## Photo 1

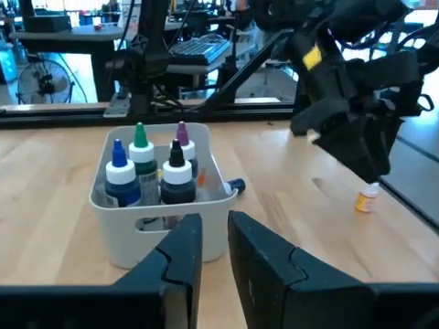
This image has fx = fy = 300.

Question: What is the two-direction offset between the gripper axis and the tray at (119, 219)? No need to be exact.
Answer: 68 mm to the left / 75 mm down

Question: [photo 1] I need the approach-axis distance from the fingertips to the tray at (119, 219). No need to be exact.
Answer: 130 mm

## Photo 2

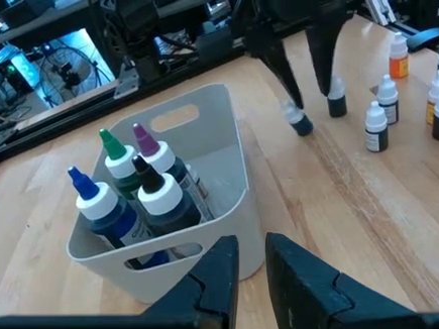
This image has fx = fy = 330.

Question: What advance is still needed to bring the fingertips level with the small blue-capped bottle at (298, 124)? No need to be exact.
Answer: 251 mm

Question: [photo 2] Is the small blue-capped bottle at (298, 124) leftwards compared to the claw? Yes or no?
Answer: No

